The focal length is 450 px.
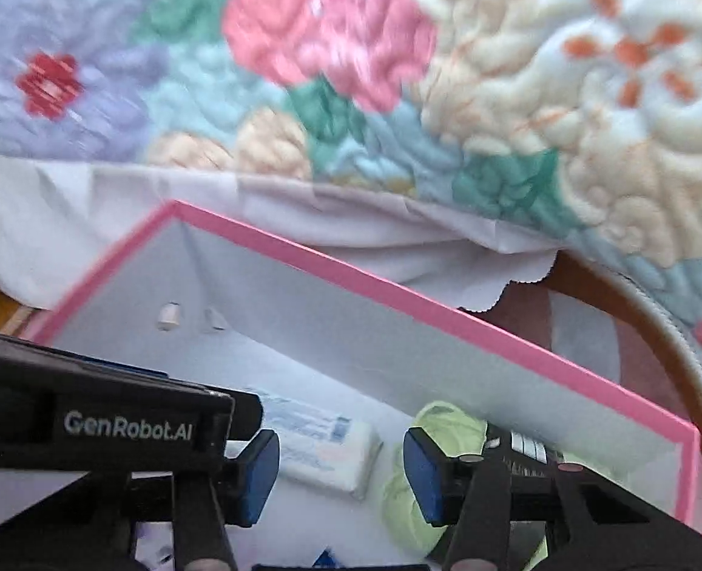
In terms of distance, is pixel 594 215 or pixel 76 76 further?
pixel 76 76

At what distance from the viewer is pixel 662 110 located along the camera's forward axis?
0.378 feet

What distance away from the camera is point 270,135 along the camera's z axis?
0.781 ft

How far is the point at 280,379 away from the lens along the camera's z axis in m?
0.253

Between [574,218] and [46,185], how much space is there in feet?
1.054

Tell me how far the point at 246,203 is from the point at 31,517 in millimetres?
175

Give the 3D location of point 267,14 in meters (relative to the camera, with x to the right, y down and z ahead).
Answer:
(-0.041, -0.139, 0.197)

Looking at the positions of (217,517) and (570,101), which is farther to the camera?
(570,101)

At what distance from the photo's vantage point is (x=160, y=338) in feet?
0.821

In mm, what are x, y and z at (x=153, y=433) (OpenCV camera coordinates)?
(-34, 24, 68)

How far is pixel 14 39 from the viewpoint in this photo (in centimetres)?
19.5

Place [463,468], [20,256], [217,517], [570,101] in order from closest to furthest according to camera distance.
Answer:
[217,517]
[463,468]
[570,101]
[20,256]

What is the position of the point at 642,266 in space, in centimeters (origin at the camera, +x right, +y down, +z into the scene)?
(13.1, -1.2, 17.3)

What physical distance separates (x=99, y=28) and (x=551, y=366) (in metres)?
0.297

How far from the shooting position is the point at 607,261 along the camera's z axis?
0.195 meters

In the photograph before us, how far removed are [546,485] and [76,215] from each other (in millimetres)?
308

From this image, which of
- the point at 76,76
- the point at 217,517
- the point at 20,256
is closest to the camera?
the point at 217,517

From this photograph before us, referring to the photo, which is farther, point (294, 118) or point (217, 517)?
point (294, 118)

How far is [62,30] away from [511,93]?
0.252m

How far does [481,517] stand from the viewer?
0.068 m

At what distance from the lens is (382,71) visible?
186 millimetres

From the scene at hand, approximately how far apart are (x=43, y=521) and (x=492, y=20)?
7.23 inches

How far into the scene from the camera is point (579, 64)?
4.87 inches
